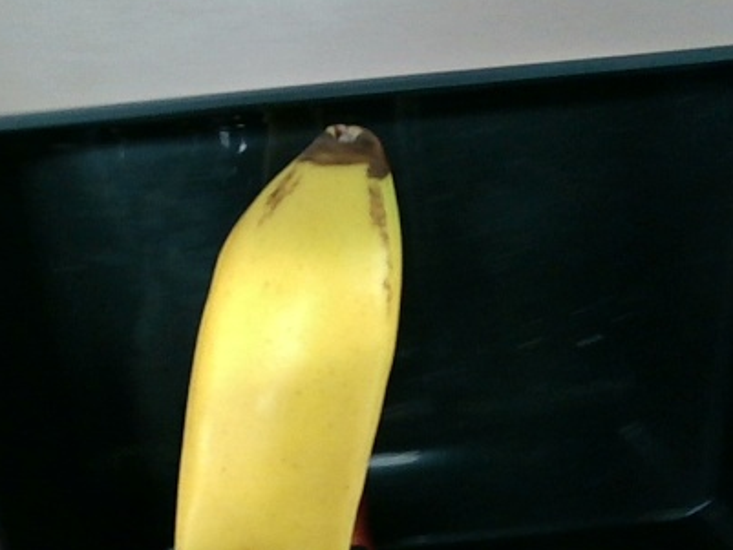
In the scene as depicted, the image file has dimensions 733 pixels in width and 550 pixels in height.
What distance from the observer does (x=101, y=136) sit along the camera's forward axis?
28.2 cm

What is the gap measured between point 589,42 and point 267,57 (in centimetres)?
12.8

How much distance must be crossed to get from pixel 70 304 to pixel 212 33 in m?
0.13

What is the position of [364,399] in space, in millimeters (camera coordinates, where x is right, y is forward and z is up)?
(0, 124, -22)

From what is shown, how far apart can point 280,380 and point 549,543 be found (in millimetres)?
287

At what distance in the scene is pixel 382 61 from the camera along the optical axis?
28.7cm

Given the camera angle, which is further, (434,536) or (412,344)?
(434,536)

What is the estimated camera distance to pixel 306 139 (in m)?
0.29

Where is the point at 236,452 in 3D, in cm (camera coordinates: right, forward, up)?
(-2.3, 12.0, -3.1)

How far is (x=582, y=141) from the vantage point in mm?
306

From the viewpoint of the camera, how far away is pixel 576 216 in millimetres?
315

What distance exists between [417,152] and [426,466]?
0.15 metres

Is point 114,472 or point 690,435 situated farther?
point 690,435

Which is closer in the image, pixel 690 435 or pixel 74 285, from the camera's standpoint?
pixel 74 285

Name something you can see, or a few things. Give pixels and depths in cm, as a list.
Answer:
- box floor (598, 331): 33.4 cm
- yellow banana (287, 423): 12.1 cm

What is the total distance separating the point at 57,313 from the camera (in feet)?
0.99

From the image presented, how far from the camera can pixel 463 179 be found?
305 millimetres

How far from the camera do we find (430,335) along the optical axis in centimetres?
32.5
